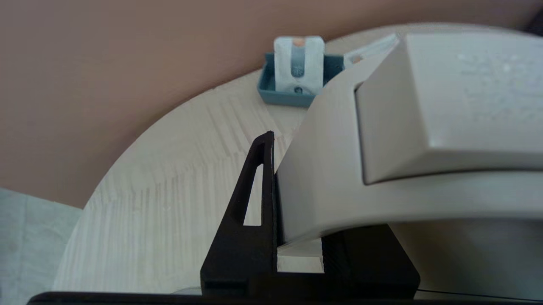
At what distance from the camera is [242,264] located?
7.2cm

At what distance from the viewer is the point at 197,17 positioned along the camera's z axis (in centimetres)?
38.1

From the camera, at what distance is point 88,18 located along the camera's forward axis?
1.088ft

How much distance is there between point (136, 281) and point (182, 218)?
9.6cm

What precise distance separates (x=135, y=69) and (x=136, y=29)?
72 mm

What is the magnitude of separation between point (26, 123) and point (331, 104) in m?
0.549

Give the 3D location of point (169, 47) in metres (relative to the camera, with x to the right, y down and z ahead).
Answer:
(-0.153, -0.162, 0.407)

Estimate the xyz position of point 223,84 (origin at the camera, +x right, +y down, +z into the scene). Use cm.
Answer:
(-9.1, -13.1, 50.7)

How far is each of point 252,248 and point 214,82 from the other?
18.47 inches

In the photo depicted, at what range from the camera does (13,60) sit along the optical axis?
0.346m

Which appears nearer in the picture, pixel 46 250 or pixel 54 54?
pixel 54 54

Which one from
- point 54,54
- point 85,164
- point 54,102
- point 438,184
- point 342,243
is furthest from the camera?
point 85,164

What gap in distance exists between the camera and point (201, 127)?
1.560ft

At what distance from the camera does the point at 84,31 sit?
34.4cm

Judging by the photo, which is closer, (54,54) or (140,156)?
(54,54)

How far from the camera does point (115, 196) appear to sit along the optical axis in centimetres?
42.3

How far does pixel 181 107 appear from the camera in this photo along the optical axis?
499 mm

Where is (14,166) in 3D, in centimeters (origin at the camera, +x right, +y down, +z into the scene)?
(-48.2, 1.8, 51.0)

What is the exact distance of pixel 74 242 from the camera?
40.4cm

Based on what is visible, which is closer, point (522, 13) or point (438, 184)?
point (438, 184)

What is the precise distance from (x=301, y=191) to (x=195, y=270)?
12.74 inches

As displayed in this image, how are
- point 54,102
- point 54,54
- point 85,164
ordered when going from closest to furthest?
point 54,54 → point 54,102 → point 85,164

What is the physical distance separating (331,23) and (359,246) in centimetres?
48.1
